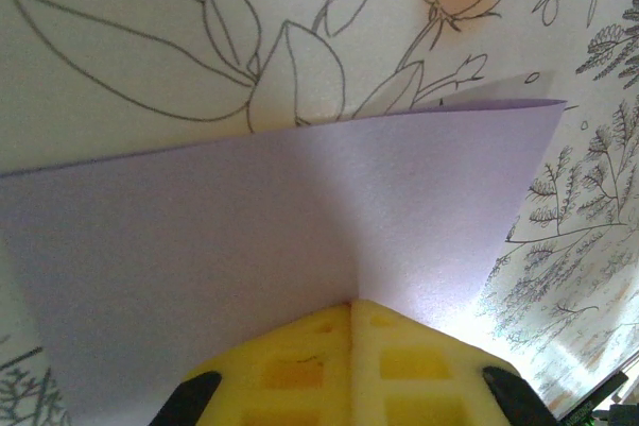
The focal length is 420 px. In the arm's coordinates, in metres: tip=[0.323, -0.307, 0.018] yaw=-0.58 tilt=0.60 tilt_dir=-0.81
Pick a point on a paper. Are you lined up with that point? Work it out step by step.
Paper: pixel (156, 260)
Going straight down, the gripper lands at: (348, 319)
Gap right in the picture ≈ -0.033 m
Gap up in the picture ≈ 0.037 m
Picture right, in the arm's axes = (cos(yaw), sin(yaw)) = (cos(-0.58), sin(-0.58)) = (0.836, -0.548)
Picture up, in the arm's axes = (-sin(yaw), cos(yaw)) = (0.548, 0.836)
Move = gap right × picture right + gap up × picture up = -0.033 × (0.836, -0.548) + 0.037 × (0.548, 0.836) = (-0.007, 0.049) m
Target = tip + move = (0.323, -0.307) + (-0.007, 0.049) = (0.316, -0.258) m
Distance to move = √((-0.007)² + 0.049²) = 0.049 m
Lined up (within 0.02 m)? 0.049 ≥ 0.02, so no
